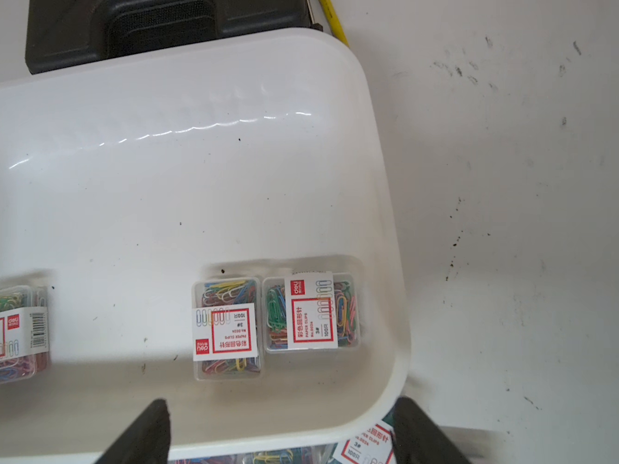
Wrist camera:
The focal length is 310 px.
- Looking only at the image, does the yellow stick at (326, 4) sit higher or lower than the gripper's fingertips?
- higher
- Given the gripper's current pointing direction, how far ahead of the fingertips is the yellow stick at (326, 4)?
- 0.30 m
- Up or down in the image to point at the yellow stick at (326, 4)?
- up
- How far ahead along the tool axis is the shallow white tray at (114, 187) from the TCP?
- 0.21 m
